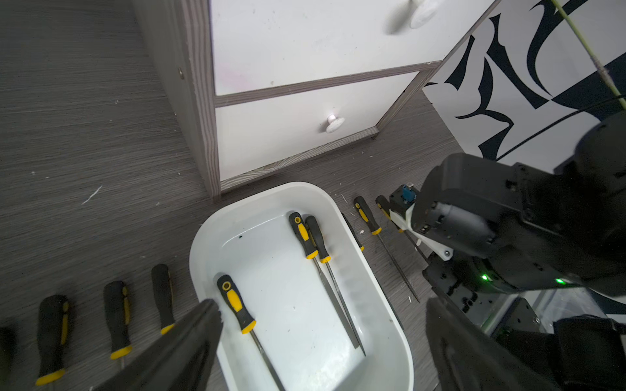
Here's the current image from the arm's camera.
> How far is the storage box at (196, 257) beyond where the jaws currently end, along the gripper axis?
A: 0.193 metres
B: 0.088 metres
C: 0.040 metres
B: 0.088 metres
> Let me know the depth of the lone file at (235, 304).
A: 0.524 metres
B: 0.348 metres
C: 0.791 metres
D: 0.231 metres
D: 0.231 metres
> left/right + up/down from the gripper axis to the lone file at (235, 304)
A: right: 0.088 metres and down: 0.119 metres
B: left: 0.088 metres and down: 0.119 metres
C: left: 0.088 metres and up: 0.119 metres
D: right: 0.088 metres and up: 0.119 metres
B: left: 0.088 metres and down: 0.119 metres
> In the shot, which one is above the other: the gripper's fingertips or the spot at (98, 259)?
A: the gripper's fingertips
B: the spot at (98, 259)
B: the spot at (98, 259)
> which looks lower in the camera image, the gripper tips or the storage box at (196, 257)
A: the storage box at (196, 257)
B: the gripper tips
B: the gripper tips
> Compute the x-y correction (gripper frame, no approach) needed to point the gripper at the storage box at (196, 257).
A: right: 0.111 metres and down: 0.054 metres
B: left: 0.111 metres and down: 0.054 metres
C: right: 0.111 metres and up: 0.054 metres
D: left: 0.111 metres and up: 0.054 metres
B: left: 0.111 metres and down: 0.054 metres
